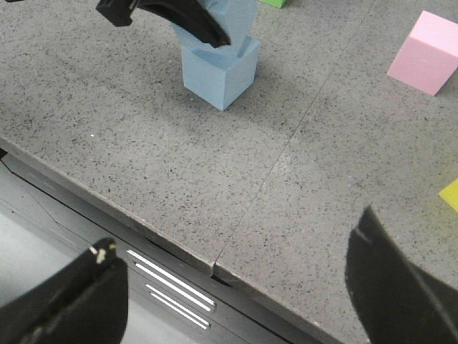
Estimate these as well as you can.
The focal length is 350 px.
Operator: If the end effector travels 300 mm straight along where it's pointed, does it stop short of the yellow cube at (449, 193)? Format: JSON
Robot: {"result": false}
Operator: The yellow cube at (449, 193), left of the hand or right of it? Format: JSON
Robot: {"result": "right"}
